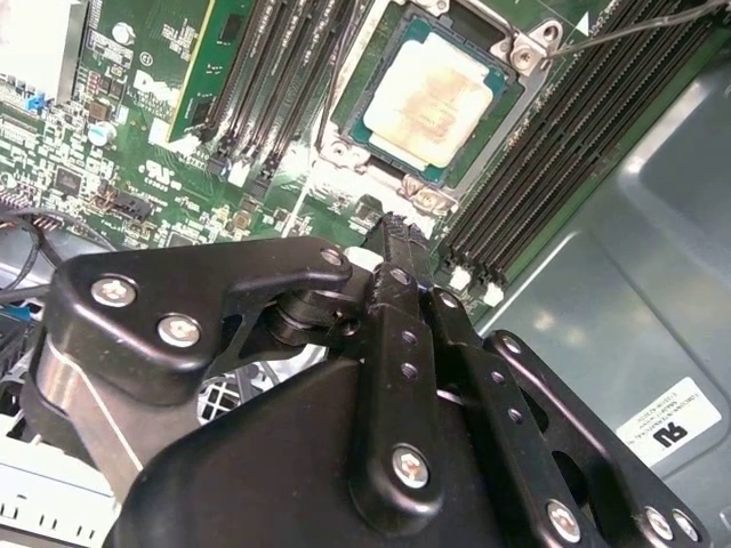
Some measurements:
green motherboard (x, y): column 171, row 137
